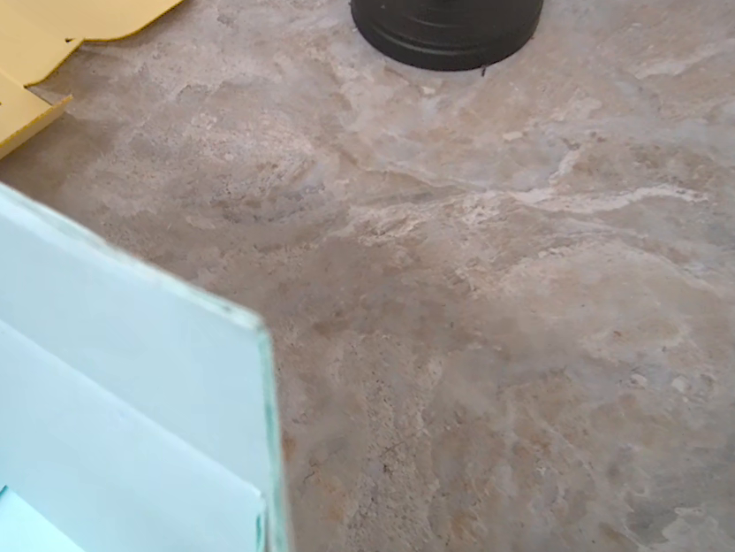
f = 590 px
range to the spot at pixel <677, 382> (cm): 29.2
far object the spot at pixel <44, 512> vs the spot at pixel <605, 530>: spot at pixel <605, 530>
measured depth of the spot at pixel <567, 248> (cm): 32.3
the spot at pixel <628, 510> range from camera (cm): 26.0
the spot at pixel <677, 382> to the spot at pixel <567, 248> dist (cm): 7.4
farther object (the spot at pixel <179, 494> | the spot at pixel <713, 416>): spot at pixel <713, 416>
